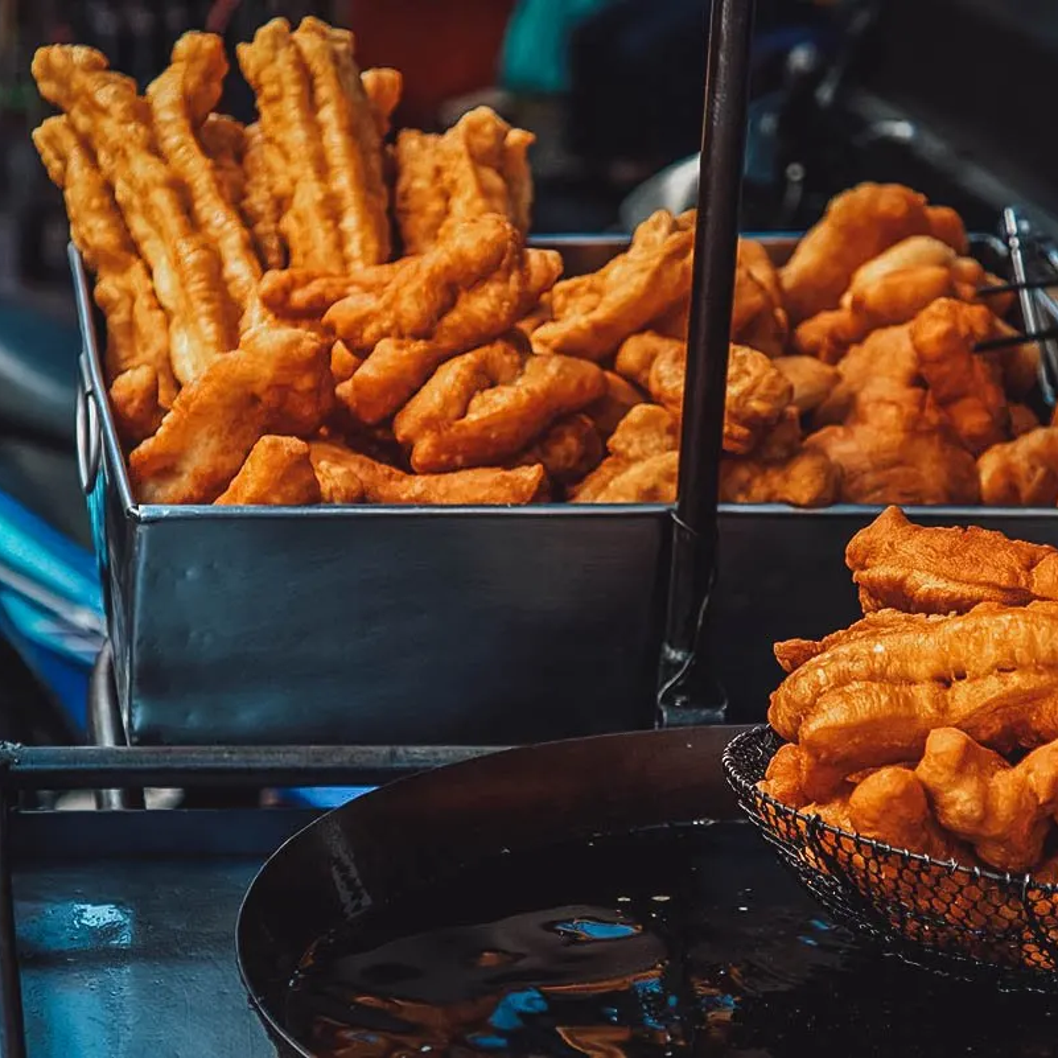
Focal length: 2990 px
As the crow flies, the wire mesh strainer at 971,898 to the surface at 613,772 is 0.24 m.
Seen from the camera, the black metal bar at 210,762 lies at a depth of 1.42 m.
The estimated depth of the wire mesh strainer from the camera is 1.23 m.
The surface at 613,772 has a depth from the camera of 1.41 m.
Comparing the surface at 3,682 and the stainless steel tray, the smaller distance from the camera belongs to the stainless steel tray.
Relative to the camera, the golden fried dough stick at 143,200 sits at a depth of 1.74 m.
